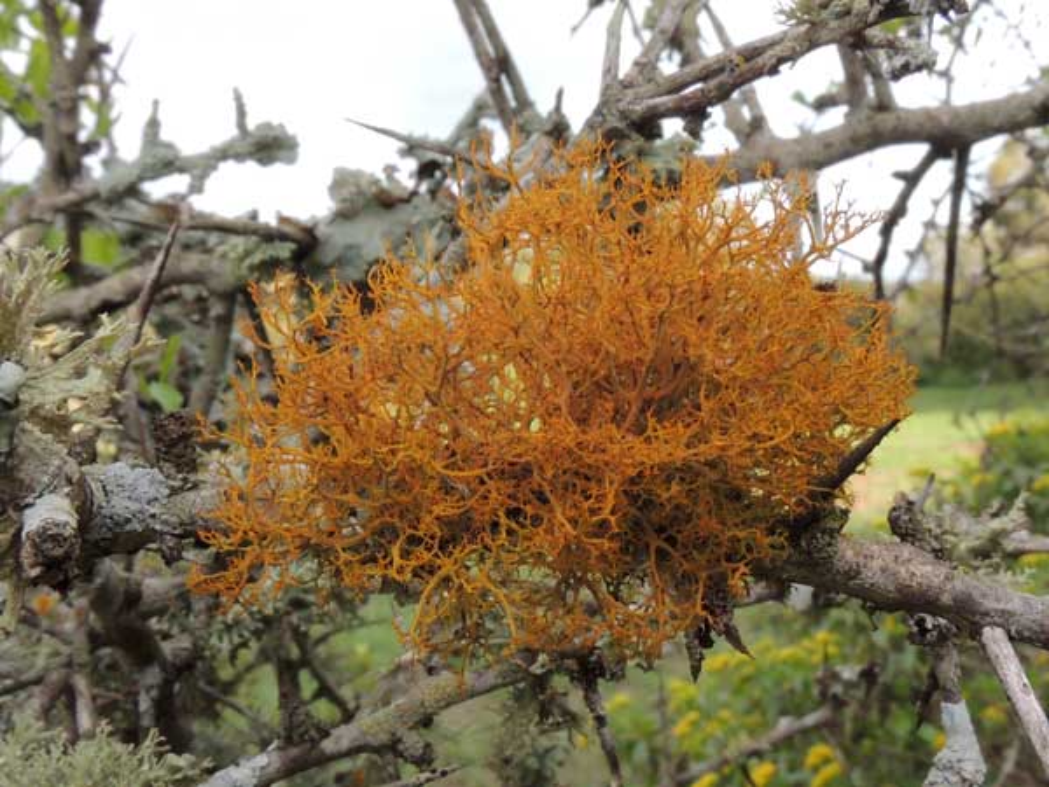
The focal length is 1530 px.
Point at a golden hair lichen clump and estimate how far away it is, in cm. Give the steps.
Position in the image: (560, 413)
Edges: (203, 534), (885, 308)
Apparent size = √((885 - 203)² + (534 - 308)²) = 718 px
Physical size ≈ 6.5 cm
Depth = focal length · physical size / apparent size = 1530 · 6.5 / 718 = 13.9 cm
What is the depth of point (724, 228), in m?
0.140
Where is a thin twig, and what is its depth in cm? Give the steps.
Position in the image: (953, 243)
Edges: (941, 359), (962, 146)
Apparent size = √((962 - 941)² + (359 - 146)²) = 214 px
Physical size ≈ 3.0 cm
Depth = focal length · physical size / apparent size = 1530 · 3.0 / 214 = 21.4 cm
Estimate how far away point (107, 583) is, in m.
0.179
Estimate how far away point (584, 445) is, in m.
0.138
